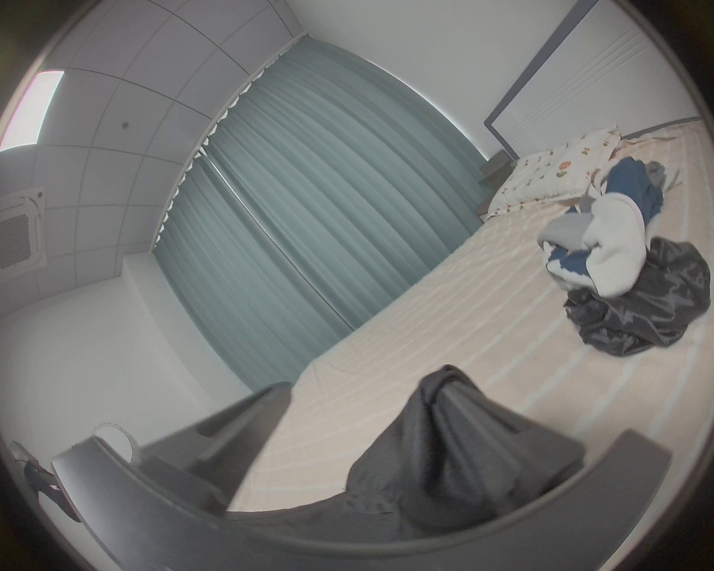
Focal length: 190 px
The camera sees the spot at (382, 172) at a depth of 131 centimeters.
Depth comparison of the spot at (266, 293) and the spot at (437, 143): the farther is the spot at (266, 293).
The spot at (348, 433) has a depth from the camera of 41 centimeters.
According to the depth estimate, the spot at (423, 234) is 136 centimeters from the camera.
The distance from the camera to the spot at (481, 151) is 110 centimeters.
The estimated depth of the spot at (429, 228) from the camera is 134 centimeters.
